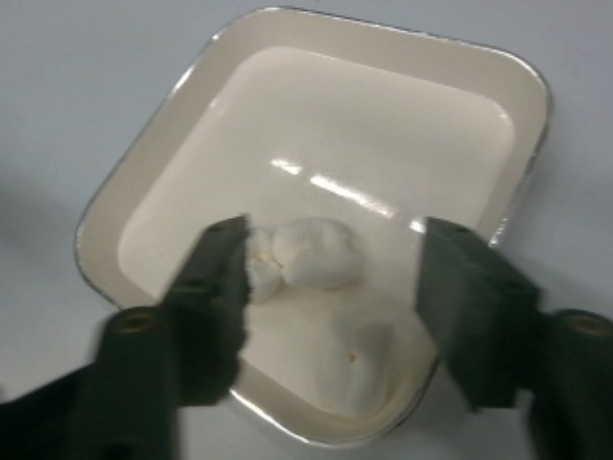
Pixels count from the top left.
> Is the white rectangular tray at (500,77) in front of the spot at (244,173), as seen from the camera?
Yes
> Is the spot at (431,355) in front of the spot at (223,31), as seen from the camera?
Yes
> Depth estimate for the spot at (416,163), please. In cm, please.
16.5
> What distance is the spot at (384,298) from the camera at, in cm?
14.7
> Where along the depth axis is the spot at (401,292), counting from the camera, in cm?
14.6
